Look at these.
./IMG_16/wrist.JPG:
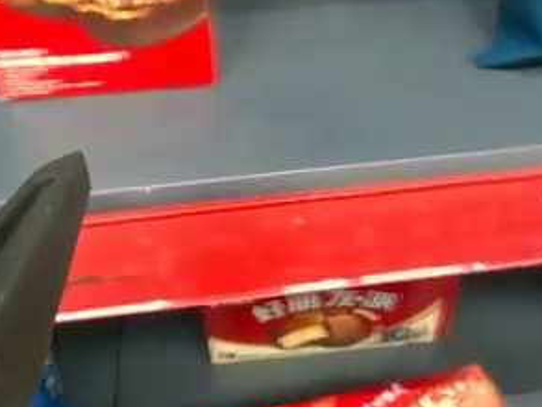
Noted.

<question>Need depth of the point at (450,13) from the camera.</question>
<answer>I'd estimate 333 millimeters.</answer>
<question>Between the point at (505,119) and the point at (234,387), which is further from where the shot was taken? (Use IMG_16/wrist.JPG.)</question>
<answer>That would be the point at (234,387).</answer>
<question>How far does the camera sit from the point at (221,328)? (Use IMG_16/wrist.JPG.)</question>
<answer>It's 621 millimeters away.</answer>
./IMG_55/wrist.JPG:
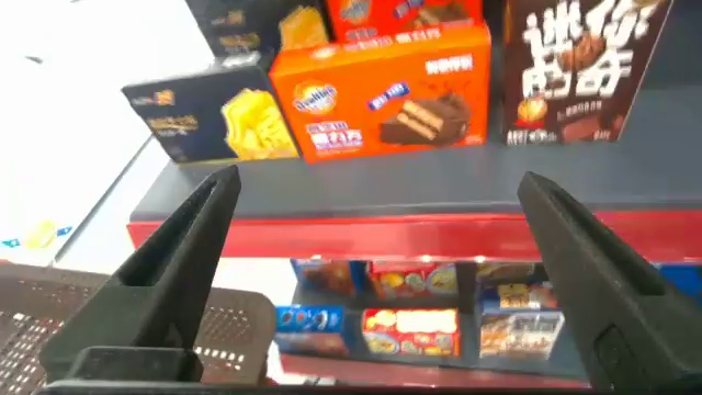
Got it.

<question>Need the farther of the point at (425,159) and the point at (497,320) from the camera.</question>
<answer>Looks like the point at (497,320).</answer>
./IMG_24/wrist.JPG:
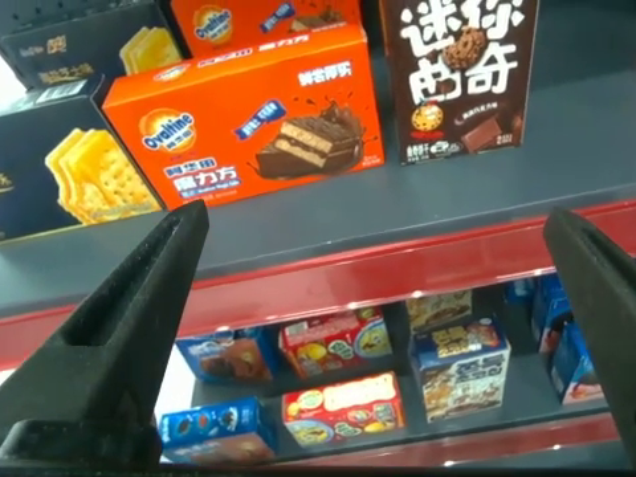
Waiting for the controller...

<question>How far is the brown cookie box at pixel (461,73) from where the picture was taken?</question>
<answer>Looks like 276 millimeters.</answer>
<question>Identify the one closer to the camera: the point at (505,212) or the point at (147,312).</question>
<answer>I'd say the point at (147,312).</answer>
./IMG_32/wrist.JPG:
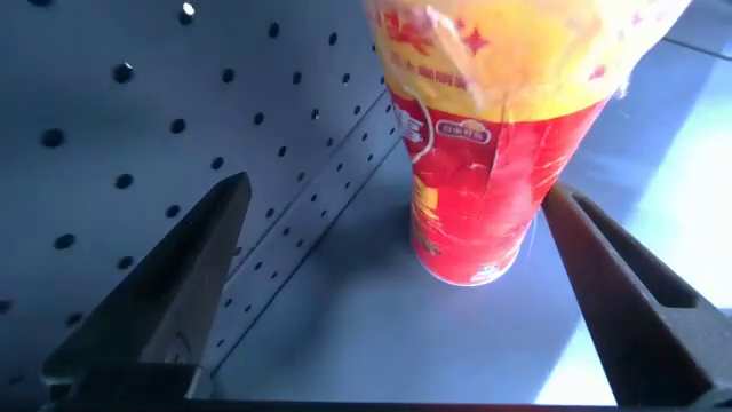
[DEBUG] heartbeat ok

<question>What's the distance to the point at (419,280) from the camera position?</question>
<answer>The point at (419,280) sits about 228 millimeters away.</answer>
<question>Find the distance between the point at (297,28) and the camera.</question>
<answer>146 millimeters from the camera.</answer>
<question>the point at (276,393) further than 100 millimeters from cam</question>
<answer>Yes</answer>
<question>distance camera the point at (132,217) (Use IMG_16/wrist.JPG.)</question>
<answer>About 230 millimeters from the camera.</answer>
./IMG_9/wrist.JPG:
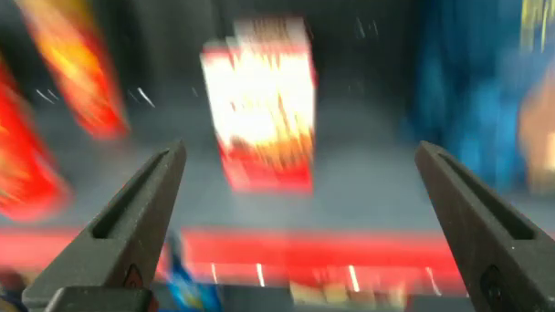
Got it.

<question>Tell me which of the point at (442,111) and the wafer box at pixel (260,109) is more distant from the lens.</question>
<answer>The point at (442,111) is farther.</answer>
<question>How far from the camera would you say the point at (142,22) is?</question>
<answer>Somewhere near 492 millimeters.</answer>
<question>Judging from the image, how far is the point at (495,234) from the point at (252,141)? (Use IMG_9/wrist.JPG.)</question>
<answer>Close to 275 millimeters.</answer>
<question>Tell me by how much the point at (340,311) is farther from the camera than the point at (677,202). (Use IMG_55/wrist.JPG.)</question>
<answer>357 millimeters, approximately.</answer>
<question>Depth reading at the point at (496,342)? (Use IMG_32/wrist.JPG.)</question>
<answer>It's 208 millimeters away.</answer>
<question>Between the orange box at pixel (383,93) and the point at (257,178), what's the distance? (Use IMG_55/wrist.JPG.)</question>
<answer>Estimated: 160 millimeters.</answer>
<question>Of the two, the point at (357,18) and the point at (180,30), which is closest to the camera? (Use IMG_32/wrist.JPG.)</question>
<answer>The point at (180,30) is closest.</answer>
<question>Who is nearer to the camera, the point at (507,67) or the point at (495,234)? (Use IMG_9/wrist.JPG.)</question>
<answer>The point at (495,234), by the look of it.</answer>
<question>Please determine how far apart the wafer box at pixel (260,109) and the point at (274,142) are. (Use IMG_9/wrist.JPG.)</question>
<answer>43 millimeters</answer>
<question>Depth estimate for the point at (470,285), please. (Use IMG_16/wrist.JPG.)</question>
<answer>I'd estimate 710 millimeters.</answer>
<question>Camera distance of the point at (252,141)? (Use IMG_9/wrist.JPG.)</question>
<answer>About 336 millimeters from the camera.</answer>
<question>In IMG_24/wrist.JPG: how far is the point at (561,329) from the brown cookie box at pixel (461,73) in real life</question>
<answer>That's roughly 439 millimeters.</answer>
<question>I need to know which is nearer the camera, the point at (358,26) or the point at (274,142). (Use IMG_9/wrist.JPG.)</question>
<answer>The point at (274,142) is closest.</answer>
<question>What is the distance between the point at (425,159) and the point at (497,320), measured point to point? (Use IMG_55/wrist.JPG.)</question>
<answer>Around 293 millimeters, point to point.</answer>
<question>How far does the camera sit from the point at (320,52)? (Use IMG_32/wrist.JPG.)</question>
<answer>Around 163 millimeters.</answer>
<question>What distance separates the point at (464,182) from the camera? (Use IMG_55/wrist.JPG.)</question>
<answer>299 millimeters from the camera.</answer>
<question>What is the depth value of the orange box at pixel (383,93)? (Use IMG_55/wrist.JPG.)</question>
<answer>Roughly 295 millimeters.</answer>
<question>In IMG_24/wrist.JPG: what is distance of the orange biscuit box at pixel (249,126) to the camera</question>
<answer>That's 299 millimeters.</answer>
